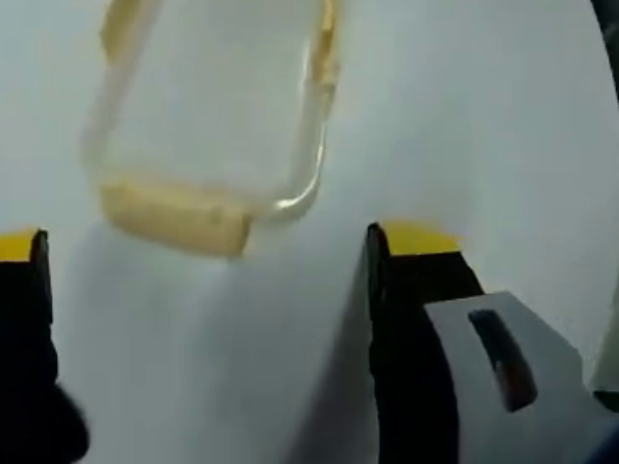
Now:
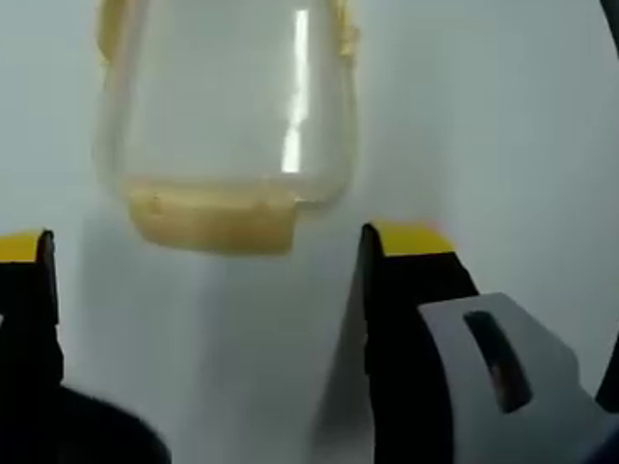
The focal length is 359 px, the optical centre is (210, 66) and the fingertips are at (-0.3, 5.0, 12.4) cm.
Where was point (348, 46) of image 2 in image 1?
[328, 76]
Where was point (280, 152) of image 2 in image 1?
[249, 164]
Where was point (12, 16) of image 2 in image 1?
[34, 8]
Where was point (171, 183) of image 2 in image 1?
[142, 177]
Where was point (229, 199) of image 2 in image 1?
[188, 200]
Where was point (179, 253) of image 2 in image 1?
[141, 243]
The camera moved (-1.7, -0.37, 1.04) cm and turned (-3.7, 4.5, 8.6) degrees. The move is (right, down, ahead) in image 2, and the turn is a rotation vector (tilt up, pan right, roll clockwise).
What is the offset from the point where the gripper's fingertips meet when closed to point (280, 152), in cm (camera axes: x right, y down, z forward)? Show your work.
Same point in image 1: (249, 164)
Lens distortion: small
With the camera's turn undone = (249, 164) rotated by (3.7, -4.5, -8.6) degrees = (233, 134)
Shift in x = 233 - 280 = -47 px
Pixels from centre = 233 - 210 = 23 px
Depth = (focal length * move right - pixels from centre * move ahead) / shift = (359 * (-1.7) - 23 * 1.04) / (-47) = (-610.3 - 23.92) / (-47) = -634.22 / (-47) = 13.5 cm
Right of the camera ≈ 2.7 cm
Down from the camera ≈ 3.4 cm
Offset = (right, down, depth) - fingertips = (2.7, 3.4, 13.5) - (-0.3, 5.0, 12.4) = (3.0, -1.6, 1.1) cm
Would the fingertips close on that exact spot? maybe
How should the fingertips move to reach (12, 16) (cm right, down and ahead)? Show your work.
Same point in image 1: (34, 8)
Lens distortion: too large to triangulate
Depth by eye ≈ 22.0 cm
Right of the camera ≈ -13.7 cm
Down from the camera ≈ -3.5 cm
Offset = (right, down, depth) - fingertips = (-13.7, -3.5, 22.0) - (-0.3, 5.0, 12.4) = (-13.4, -8.5, 9.6) cm
Would the fingertips close on that exact spot? no
